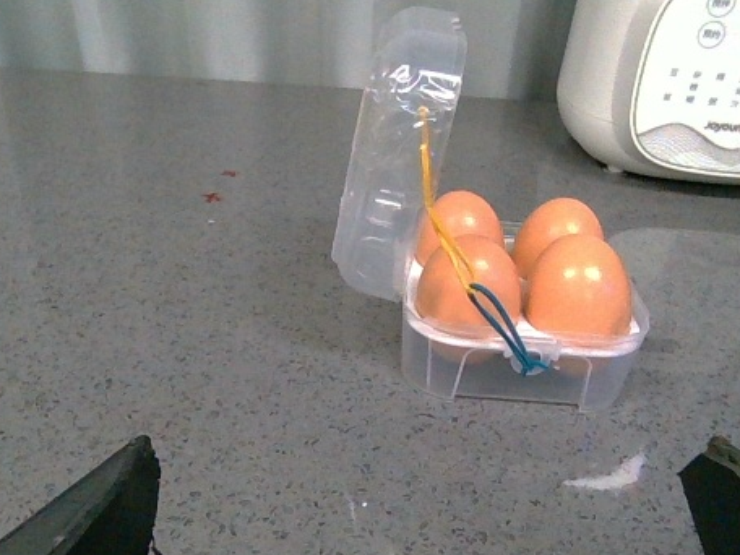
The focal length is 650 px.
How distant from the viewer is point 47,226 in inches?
15.32

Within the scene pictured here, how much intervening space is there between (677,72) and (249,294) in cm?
33.0

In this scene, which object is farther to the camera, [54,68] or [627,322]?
[54,68]

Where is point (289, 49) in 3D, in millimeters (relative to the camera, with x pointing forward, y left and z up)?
(731, 89, 250)

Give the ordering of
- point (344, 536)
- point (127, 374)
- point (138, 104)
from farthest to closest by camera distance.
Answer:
1. point (138, 104)
2. point (127, 374)
3. point (344, 536)

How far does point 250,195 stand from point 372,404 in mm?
231

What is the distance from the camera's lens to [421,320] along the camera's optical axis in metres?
0.256

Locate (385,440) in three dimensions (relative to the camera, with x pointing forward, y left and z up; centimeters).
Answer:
(24.1, -0.6, -6.2)

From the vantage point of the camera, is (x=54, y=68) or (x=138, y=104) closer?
(x=138, y=104)

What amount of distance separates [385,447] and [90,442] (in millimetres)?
108

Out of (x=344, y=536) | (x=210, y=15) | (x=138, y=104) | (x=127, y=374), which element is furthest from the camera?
(x=210, y=15)

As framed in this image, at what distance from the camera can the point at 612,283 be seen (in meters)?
0.249

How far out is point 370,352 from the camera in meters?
0.290

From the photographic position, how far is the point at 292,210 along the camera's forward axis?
0.430 meters

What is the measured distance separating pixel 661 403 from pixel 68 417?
0.240m

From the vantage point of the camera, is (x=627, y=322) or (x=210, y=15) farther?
(x=210, y=15)

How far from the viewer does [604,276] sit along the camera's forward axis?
0.815 feet

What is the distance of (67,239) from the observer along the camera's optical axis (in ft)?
1.231

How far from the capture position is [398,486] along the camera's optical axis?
0.725 ft

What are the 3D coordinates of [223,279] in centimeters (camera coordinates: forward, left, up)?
(34.1, 7.7, -0.2)

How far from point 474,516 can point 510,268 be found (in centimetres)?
9.8

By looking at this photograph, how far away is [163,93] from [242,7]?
12.6 centimetres

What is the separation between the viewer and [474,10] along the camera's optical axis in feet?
2.305
